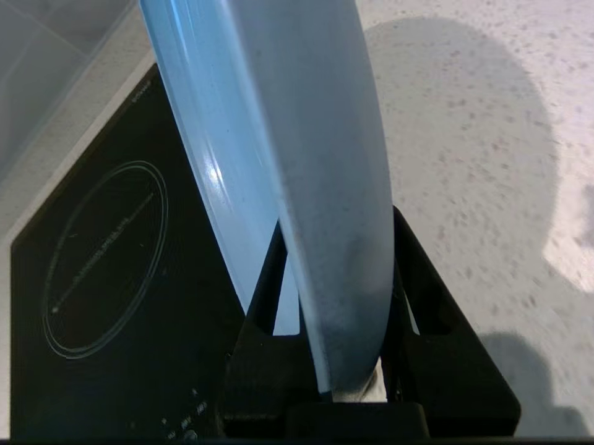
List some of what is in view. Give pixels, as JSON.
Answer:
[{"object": "pale blue plate", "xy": [310, 123]}, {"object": "black induction hob", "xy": [105, 259]}]

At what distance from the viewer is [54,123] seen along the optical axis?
596 millimetres

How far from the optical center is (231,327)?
10.07 inches

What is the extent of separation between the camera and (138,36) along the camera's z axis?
54.3 centimetres

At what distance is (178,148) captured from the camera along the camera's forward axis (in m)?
0.390

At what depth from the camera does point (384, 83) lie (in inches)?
10.54
